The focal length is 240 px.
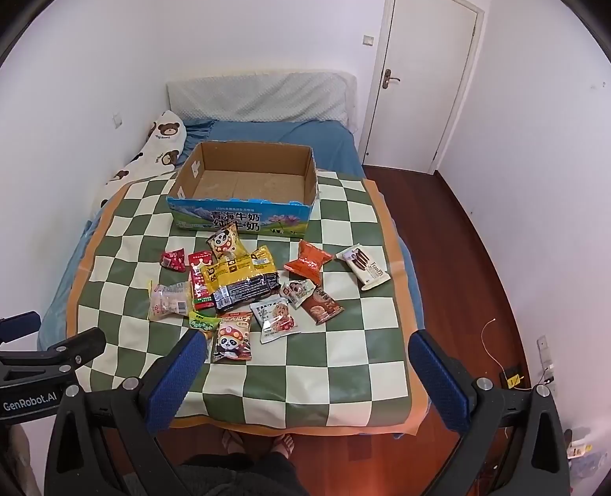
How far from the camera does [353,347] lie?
1.486 feet

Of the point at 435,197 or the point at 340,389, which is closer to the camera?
the point at 340,389

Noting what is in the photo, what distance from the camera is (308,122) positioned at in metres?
1.820

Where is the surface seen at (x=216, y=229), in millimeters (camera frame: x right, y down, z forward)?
(-222, -48, 577)

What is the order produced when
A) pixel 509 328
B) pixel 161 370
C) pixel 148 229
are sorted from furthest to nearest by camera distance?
1. pixel 509 328
2. pixel 148 229
3. pixel 161 370

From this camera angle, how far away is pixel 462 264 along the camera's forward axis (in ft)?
5.252

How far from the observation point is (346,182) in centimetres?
77.3

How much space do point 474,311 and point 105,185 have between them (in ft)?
8.232

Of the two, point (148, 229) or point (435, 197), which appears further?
point (435, 197)

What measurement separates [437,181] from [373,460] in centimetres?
257.2

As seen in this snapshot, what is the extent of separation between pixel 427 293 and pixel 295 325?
1252 mm

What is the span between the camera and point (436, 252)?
1.657 metres

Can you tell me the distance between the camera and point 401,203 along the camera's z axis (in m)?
1.974

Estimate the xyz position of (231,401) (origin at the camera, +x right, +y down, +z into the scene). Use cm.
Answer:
(-14.0, 28.7, 37.8)

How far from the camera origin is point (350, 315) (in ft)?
1.643

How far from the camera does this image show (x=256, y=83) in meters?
1.612

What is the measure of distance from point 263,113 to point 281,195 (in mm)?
1508

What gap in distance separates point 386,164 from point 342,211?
6.390 feet

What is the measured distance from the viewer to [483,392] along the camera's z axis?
0.060 m

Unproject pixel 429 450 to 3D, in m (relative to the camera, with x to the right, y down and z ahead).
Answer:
(0.662, 1.056, 0.813)

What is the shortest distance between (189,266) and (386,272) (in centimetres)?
47.2

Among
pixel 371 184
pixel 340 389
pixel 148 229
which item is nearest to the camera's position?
pixel 340 389

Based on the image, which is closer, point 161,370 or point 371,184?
point 161,370
